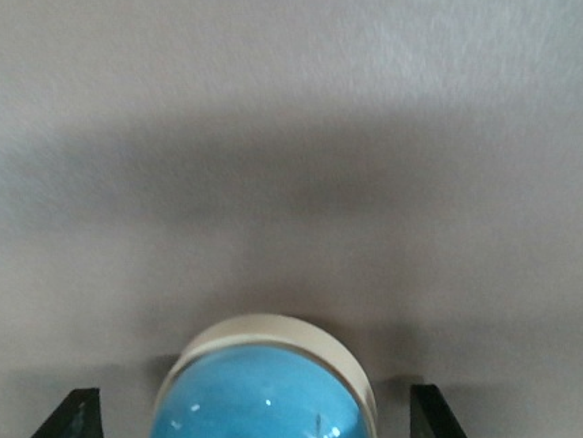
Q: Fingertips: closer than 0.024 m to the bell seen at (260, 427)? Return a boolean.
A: False
